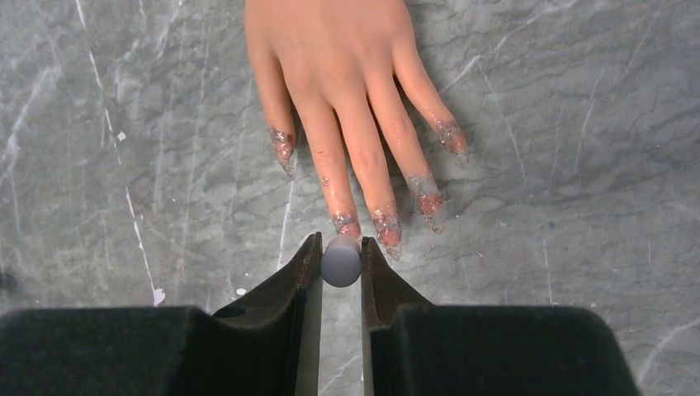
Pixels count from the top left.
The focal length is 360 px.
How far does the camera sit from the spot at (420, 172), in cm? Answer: 18.2 cm
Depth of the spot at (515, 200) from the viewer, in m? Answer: 0.189 m
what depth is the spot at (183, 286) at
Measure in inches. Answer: 10.8 in
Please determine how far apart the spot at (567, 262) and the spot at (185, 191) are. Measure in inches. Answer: 9.6 in
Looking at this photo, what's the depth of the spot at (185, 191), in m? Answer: 0.253 m
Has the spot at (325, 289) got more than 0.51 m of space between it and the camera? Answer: No
